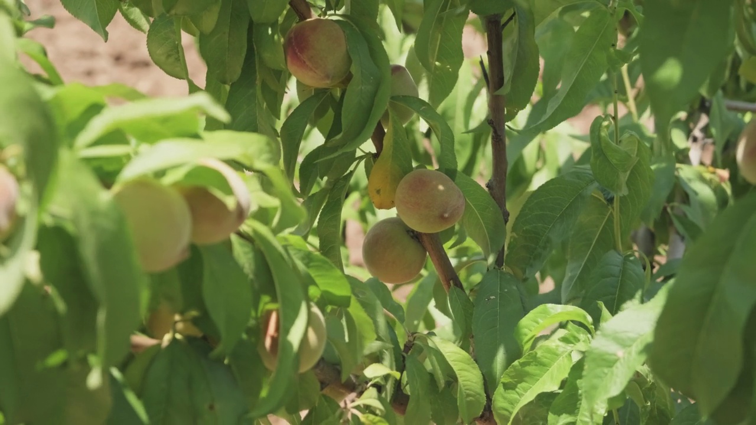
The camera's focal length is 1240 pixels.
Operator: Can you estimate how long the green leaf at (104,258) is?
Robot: Around 11.3 centimetres
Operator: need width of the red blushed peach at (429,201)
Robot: Around 6.0 centimetres
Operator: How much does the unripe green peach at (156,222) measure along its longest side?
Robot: Around 5.6 centimetres
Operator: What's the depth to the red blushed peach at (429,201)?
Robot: Around 115.3 centimetres
